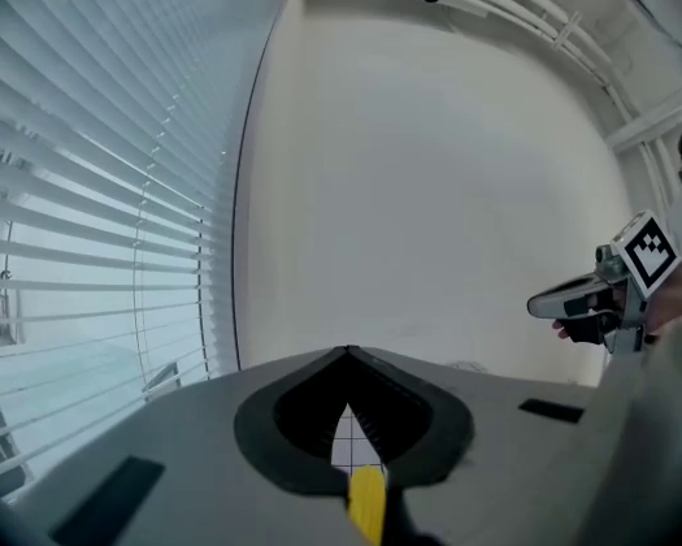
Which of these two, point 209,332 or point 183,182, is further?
point 209,332

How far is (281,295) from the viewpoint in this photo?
1.962ft

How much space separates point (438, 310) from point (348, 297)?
29.4 cm

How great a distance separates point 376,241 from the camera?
0.593 m

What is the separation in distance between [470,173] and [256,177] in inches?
30.14

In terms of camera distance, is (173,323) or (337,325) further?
(337,325)

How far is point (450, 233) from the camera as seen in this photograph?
23.25 inches

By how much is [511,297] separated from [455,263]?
0.275 m

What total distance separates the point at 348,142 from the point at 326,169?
132 mm

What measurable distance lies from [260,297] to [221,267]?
1.031 ft

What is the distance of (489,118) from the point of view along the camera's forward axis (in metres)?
0.575

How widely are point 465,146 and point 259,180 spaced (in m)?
0.775

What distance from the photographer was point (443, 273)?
593mm

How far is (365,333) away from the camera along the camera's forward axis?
1.965 ft

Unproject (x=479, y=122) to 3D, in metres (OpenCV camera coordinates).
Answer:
(0.588, -0.615, 0.578)

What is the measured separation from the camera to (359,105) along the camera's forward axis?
58.5 cm

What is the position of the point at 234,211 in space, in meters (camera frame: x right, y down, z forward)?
(-0.186, -0.105, 0.306)

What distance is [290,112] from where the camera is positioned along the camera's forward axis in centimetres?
58.6

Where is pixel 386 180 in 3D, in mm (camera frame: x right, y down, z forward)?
(150, -303, 589)

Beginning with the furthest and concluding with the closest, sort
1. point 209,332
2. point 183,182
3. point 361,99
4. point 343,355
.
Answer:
point 361,99 → point 209,332 → point 183,182 → point 343,355

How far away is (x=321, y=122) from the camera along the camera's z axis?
23.11 inches

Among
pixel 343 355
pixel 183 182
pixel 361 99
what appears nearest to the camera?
pixel 343 355
